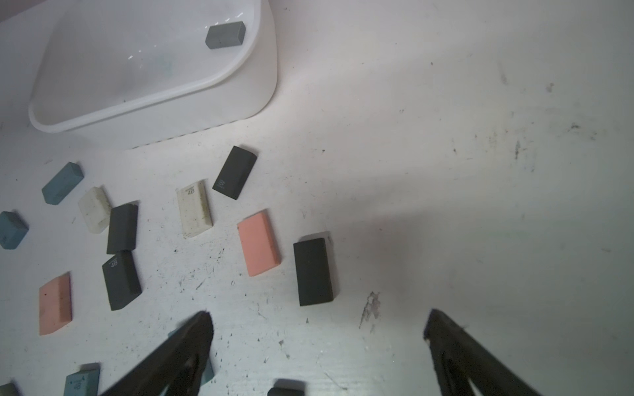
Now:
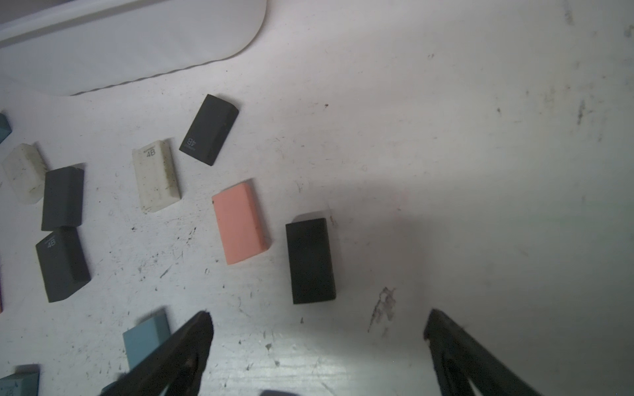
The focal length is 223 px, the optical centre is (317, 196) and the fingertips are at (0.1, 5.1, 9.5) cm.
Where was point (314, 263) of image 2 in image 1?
[315, 273]
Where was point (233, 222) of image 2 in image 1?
[253, 243]
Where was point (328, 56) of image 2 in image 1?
[324, 113]
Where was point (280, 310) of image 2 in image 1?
[290, 313]
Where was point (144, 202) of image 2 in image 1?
[185, 229]
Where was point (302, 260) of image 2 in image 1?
[306, 271]
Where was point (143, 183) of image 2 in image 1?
[185, 214]
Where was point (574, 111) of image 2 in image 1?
[512, 149]
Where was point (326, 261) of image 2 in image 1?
[324, 271]
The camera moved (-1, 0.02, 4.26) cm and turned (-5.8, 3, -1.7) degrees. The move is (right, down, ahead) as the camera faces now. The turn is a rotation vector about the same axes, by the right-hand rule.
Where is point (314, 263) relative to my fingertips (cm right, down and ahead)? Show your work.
Match in image 1: (315, 273)
Lens distortion: small, but non-square pixels can throw off triangulation
Estimated depth ≈ 13.2 cm
Right of the camera ≈ -0.2 cm
Down from the camera ≈ 3.7 cm
Offset = (right, down, depth) - fingertips = (-0.2, 3.7, 13.2) - (0.1, 5.1, 9.5) = (-0.3, -1.4, 3.7) cm
Between the fingers? no
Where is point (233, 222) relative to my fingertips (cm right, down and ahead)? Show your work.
Match in image 1: (253, 243)
Lens distortion: small
Without the rotation = (253, 243) rotated by (5.8, -3, 1.7) degrees = (240, 218)
Shift in x = 240 - 233 = 7 px, too small to triangulate
Estimated depth ≈ 14.5 cm
Right of the camera = (x - centre x) · depth / focal length = (233 - 317) · 14.5 / 223 = -5.5 cm
Down from the camera = (y - centre y) · depth / focal length = (222 - 196) · 14.5 / 223 = 1.7 cm
Offset = (right, down, depth) - fingertips = (-5.5, 1.7, 14.5) - (0.1, 5.1, 9.5) = (-5.6, -3.4, 5.0) cm
Between the fingers? no
